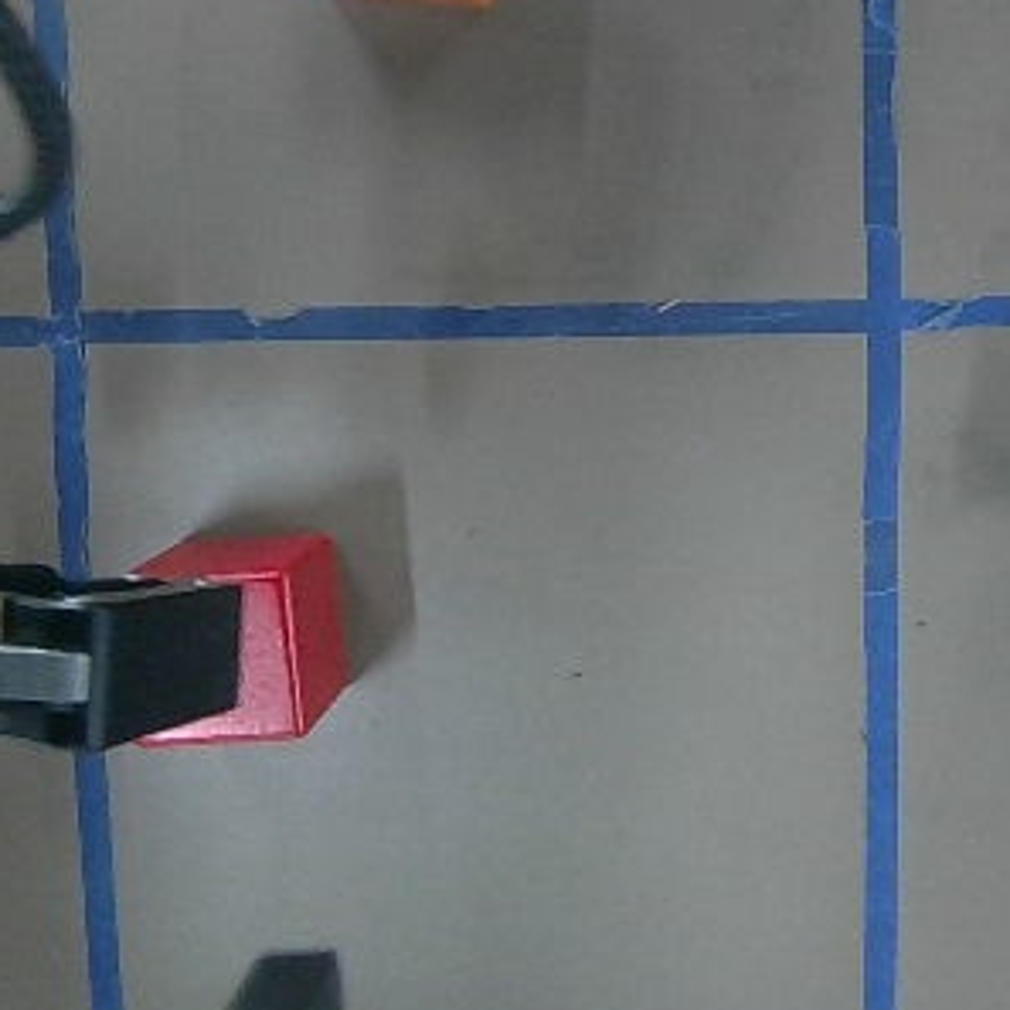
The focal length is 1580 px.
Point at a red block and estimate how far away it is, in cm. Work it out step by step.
Location: (294, 678)
Edges: (239, 537), (246, 738)
Size in pixels = sqrt((246 - 239)^2 + (738 - 537)^2) = 201 px
True size ≈ 6.0 cm
Depth = focal length * true size / size in pixels = 1580 * 6.0 / 201 = 47.2 cm
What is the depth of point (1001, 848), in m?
0.489
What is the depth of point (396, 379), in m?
0.477
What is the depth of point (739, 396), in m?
0.474
